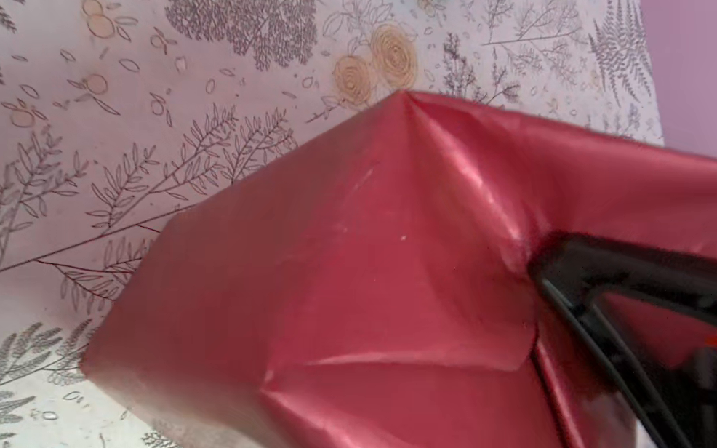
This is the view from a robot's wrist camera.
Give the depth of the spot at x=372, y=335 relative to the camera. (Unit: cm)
9.3

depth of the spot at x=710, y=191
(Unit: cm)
12.6

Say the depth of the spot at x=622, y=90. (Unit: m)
0.538

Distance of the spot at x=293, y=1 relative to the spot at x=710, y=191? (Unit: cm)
21.5

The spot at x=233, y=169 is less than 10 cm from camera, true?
no

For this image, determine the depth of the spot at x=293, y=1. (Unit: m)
0.276

